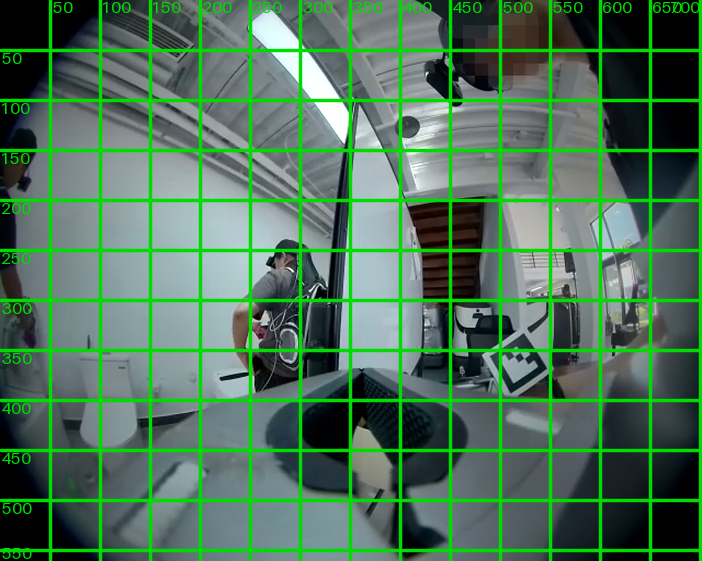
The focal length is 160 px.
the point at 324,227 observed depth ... 2.9 m.
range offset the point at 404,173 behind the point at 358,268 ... 1.4 m.
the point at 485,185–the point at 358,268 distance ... 2.3 m.
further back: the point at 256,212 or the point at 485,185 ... The point at 256,212.
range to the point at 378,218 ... 0.4 m.
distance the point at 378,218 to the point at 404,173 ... 1.8 m.
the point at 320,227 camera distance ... 2.8 m.
